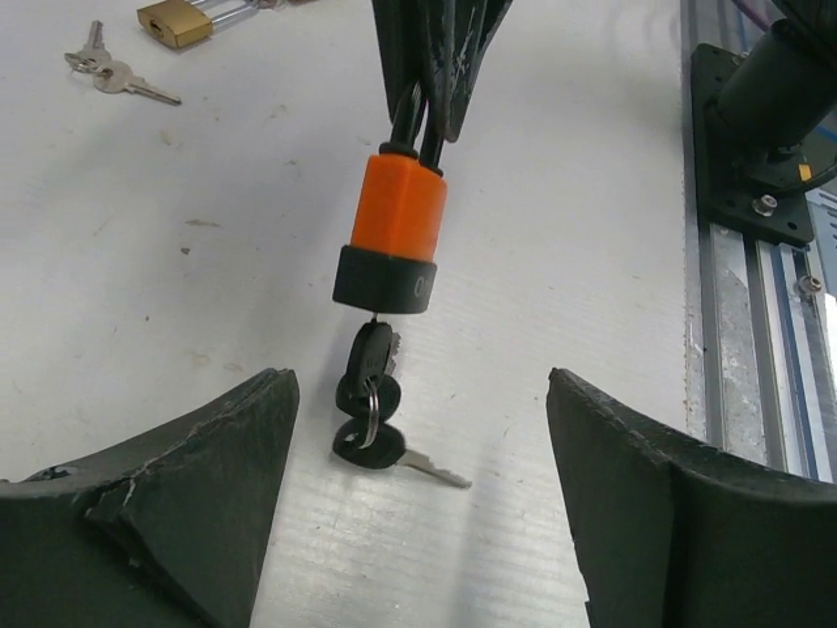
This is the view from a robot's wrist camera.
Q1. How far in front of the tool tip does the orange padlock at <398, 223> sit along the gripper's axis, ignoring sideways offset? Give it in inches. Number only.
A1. 1.0

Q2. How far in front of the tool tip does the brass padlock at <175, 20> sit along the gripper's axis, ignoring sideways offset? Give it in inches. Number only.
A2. 8.7

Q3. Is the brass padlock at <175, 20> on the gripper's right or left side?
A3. left

